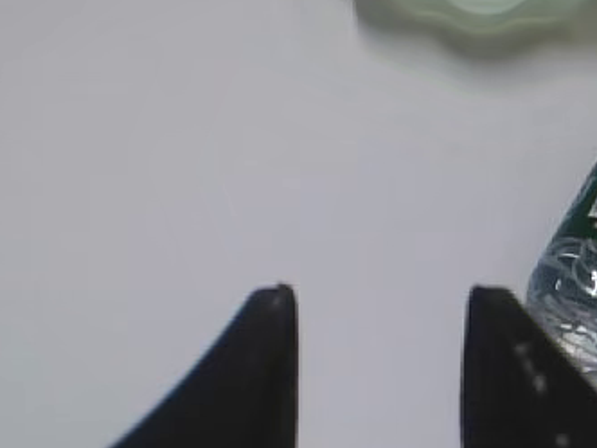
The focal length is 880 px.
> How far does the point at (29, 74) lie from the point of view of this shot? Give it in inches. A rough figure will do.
I'd say 21in.
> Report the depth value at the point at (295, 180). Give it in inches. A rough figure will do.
Maybe 18in.
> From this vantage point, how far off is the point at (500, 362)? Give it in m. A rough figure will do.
I'd say 0.10m.
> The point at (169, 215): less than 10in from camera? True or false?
false
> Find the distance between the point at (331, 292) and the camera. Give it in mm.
It's 412mm away.
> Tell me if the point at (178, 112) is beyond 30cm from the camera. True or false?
true
